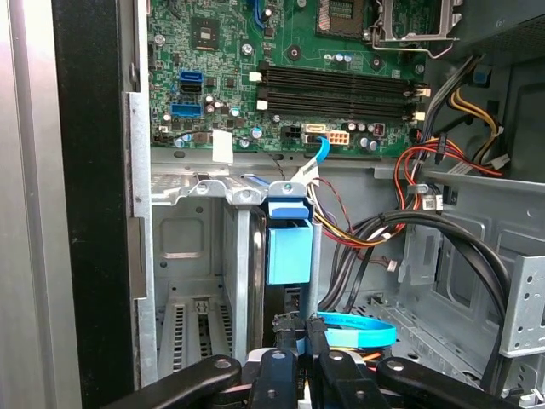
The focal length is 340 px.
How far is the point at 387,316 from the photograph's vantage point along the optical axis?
1.071 ft

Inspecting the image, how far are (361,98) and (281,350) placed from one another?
24.5 centimetres

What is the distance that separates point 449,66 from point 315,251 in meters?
0.273

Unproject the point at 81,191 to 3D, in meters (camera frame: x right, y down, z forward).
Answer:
(-0.066, -0.006, 0.115)

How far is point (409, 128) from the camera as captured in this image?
0.320 meters

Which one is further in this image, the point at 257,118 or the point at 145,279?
the point at 257,118

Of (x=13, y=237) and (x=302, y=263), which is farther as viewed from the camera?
(x=13, y=237)

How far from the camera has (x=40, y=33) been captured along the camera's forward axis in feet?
0.830

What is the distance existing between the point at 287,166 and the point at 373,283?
15.8 cm

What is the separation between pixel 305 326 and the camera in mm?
161

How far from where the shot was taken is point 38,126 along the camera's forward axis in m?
0.264

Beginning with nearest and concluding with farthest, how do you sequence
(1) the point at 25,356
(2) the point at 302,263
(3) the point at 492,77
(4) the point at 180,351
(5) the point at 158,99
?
(2) the point at 302,263
(4) the point at 180,351
(5) the point at 158,99
(1) the point at 25,356
(3) the point at 492,77

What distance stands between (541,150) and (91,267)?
0.389 m

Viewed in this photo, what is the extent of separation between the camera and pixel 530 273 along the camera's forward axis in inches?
7.44

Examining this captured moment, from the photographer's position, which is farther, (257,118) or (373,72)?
(373,72)

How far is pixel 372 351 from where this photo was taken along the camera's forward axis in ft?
0.601

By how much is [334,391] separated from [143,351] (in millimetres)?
84

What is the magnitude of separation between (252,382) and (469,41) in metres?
0.310

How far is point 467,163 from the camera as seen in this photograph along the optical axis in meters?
0.294

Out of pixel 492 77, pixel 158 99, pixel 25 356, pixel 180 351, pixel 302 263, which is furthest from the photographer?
pixel 492 77

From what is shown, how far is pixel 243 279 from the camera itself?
15.8 cm

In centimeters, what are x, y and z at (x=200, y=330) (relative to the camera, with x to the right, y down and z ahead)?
(-5.5, 9.3, 25.8)

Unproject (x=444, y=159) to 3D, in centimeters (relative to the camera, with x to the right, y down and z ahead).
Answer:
(15.7, -4.4, 30.4)
